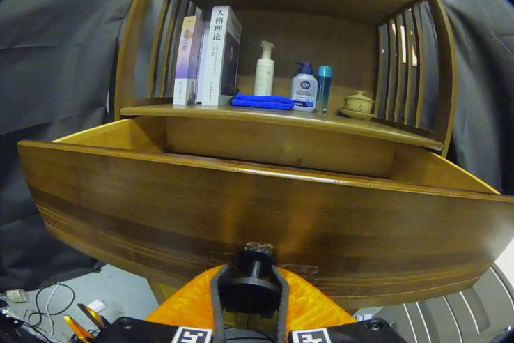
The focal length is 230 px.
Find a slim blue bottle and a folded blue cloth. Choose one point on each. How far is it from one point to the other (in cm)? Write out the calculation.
Slim blue bottle: at (324, 86), depth ≈ 49.7 cm
Folded blue cloth: at (262, 102), depth ≈ 46.4 cm
Gap across the image ≈ 16.6 cm
Depth gap = 49.7 − 46.4 = 3.3 cm
Distance = √(gap across the image² + depth gap²) = √(16.6² + 3.3²) = 16.9 cm
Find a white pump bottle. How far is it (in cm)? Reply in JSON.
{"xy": [264, 69], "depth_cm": 49.9}
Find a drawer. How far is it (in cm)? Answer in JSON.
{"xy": [265, 212], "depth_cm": 12.5}
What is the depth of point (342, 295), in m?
0.147
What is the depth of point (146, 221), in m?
0.140
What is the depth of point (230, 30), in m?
0.403
